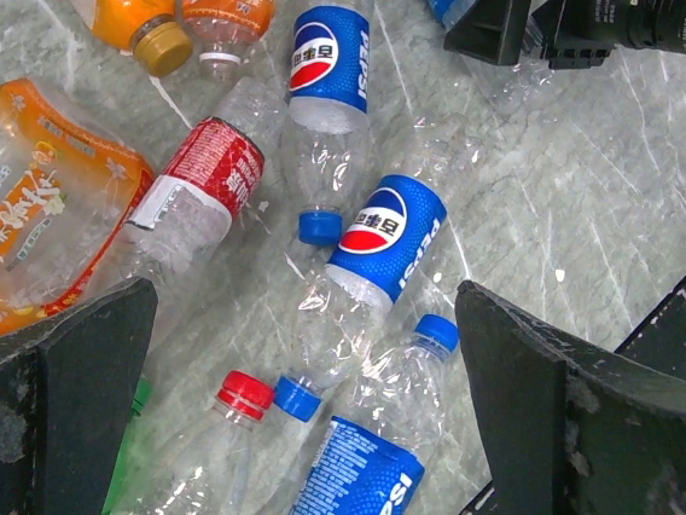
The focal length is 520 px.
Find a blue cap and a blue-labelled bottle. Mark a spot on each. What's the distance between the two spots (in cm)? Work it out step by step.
Blue cap: at (295, 400), depth ≈ 31.8 cm
Blue-labelled bottle: at (384, 435), depth ≈ 33.6 cm
Offset across the image ≈ 6.4 cm
Depth offset = 33.6 − 31.8 = 1.8 cm
Distance = √(offset across the image² + depth offset²) = √(6.4² + 1.8²) = 6.6 cm
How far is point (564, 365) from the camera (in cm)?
8.5
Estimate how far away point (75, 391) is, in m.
0.104
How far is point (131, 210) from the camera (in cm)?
31.5
